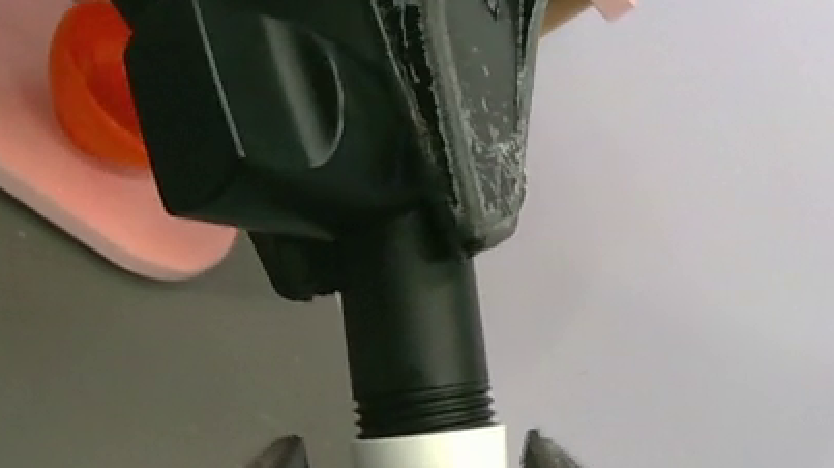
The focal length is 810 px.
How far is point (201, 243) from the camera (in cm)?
58.7
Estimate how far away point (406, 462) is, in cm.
11.0
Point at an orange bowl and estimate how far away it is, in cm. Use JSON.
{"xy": [90, 81], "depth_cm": 50.6}
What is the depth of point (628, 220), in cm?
68.5
